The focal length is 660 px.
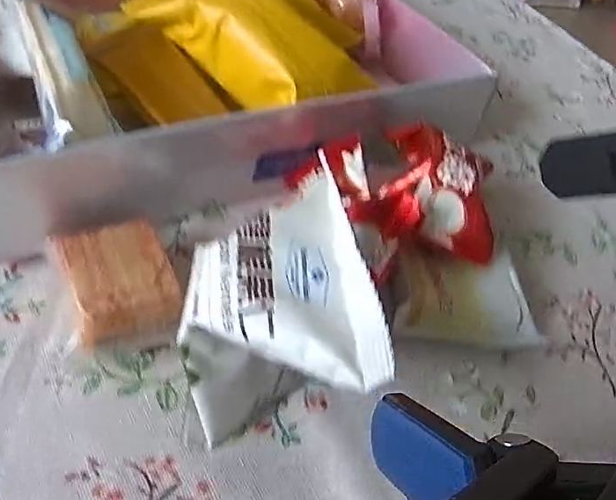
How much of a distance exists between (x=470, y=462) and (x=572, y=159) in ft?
0.414

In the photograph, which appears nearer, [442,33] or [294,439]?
[294,439]

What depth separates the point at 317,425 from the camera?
0.209 m

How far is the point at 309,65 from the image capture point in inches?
10.96

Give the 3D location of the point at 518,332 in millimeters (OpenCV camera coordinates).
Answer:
(82, 31, 242)

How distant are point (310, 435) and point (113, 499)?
0.215ft

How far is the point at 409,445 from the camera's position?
120 millimetres

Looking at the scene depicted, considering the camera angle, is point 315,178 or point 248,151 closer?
point 315,178

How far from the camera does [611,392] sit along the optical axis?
0.246 m

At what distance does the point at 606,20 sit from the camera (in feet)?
5.198

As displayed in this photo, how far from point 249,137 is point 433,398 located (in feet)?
0.386

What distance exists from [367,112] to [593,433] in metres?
0.159

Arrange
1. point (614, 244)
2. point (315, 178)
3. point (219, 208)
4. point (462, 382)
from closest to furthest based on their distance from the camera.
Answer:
point (315, 178), point (462, 382), point (219, 208), point (614, 244)

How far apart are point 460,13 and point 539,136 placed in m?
0.166

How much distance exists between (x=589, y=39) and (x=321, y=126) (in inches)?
56.66

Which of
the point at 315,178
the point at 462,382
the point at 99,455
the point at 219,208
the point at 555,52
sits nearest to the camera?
the point at 99,455

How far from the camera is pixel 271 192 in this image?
10.92 inches

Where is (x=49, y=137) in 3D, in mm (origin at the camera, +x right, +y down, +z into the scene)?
(-95, -43, 230)

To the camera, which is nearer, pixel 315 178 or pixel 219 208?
pixel 315 178

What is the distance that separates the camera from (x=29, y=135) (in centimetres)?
24.3

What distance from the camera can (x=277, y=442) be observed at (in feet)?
0.670

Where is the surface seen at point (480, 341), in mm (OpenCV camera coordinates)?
(65, 33, 237)

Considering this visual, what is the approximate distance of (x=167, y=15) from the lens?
28.4cm
